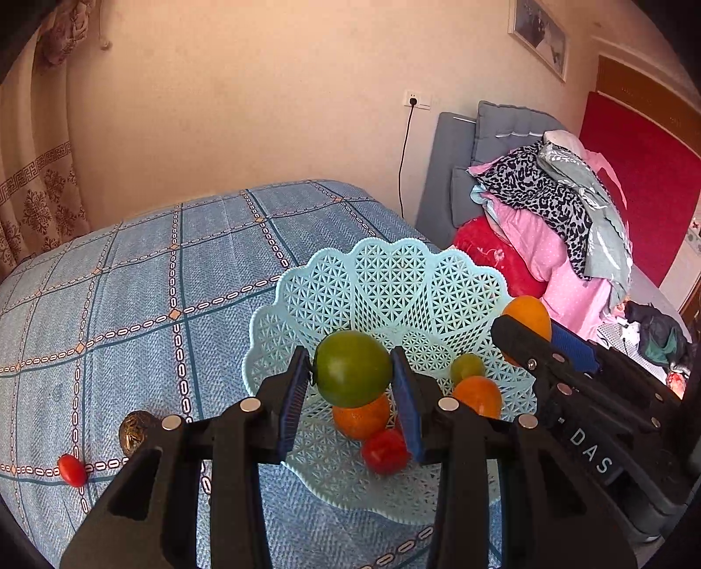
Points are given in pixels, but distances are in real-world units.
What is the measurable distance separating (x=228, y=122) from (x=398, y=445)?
109.3cm

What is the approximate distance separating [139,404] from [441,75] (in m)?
1.604

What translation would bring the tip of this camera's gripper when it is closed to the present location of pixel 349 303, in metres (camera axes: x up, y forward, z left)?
(0.021, 0.103, -0.002)

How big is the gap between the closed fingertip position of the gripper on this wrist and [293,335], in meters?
0.074

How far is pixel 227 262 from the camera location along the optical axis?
28.5 centimetres

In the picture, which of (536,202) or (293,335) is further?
(536,202)

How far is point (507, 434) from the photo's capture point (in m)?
0.065

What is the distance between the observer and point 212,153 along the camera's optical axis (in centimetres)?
85.5

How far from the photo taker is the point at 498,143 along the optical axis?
113.5 centimetres

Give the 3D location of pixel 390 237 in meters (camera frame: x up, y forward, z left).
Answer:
(0.067, 0.351, -0.057)

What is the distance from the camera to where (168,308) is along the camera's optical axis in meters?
0.228

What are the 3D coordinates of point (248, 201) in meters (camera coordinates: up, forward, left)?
(0.142, 0.406, 0.161)

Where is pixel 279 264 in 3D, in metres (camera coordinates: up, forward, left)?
(0.025, 0.282, 0.073)

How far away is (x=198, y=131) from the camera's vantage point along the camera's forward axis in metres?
0.769

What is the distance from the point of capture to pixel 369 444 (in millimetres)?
132

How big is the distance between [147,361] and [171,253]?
16.1 centimetres

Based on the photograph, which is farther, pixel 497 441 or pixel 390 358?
pixel 390 358

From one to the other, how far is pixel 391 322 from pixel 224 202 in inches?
13.41

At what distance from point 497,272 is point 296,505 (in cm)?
23.7

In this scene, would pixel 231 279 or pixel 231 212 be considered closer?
pixel 231 279

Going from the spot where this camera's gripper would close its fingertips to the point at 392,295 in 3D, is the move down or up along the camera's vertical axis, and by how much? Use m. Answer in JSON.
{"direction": "up", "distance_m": 0.028}

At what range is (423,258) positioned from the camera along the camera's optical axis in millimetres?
241

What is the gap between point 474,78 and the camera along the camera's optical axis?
1.062 meters

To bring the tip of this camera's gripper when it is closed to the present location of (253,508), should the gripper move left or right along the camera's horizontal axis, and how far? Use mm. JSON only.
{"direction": "left", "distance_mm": 20}

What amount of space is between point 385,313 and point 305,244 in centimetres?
12.8

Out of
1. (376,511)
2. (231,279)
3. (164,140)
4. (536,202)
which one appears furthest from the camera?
(536,202)

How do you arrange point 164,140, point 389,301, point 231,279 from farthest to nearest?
point 164,140 → point 231,279 → point 389,301
